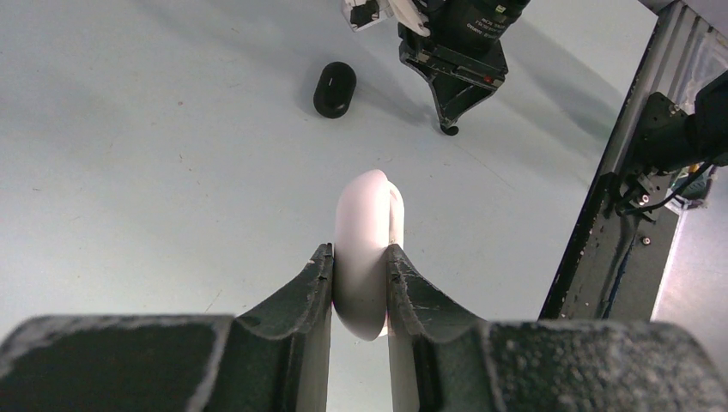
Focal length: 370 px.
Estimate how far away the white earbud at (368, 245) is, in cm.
13.9
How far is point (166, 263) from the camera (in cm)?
33.7
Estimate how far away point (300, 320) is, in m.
0.077
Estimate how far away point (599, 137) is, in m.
0.511
